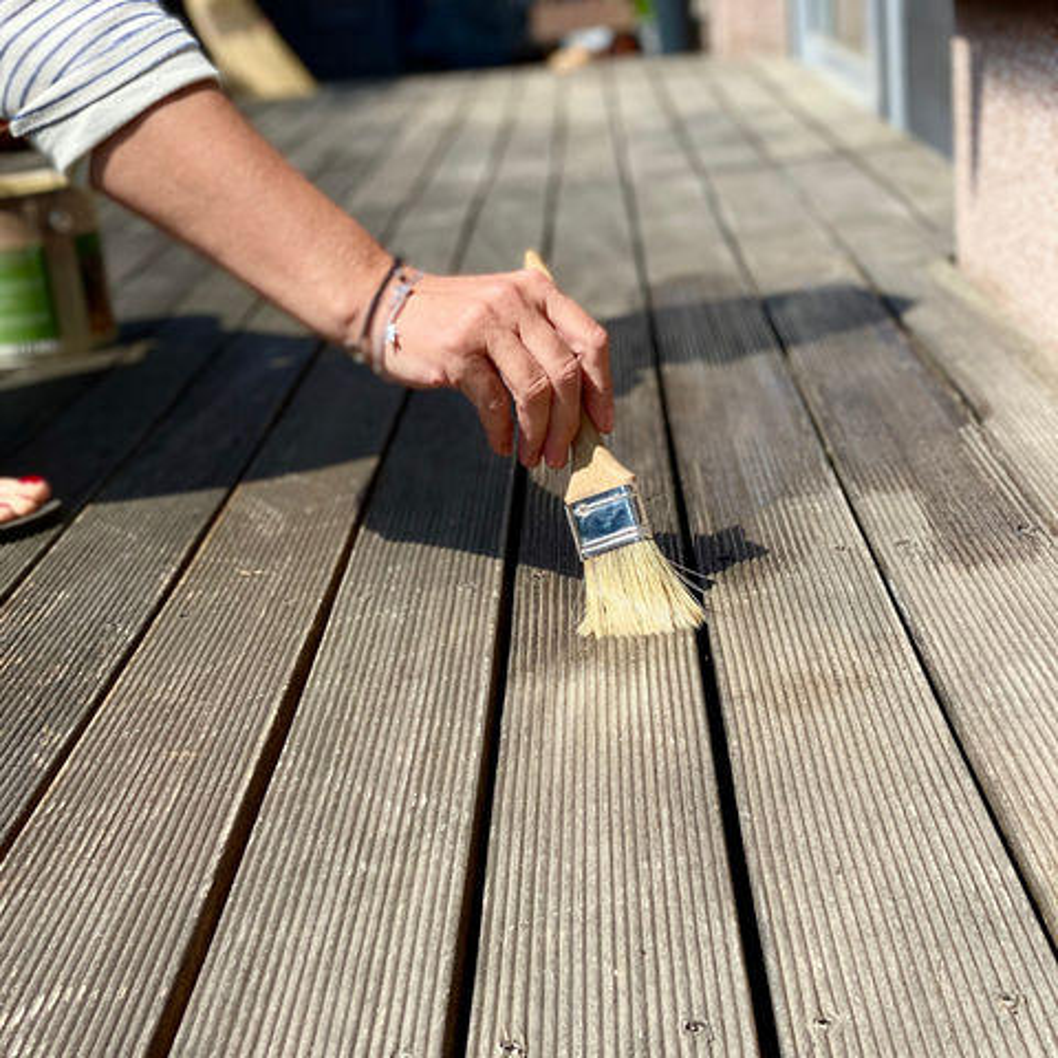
how far is it the paint brush at (618, 543) to the beaded bracelet at (369, 318)
Give it in cm. Round it. Answer: ~19 centimeters
Along the viewing direction, how far away is the wooden brush handle, in cm? Round it. Answer: ~100 centimeters
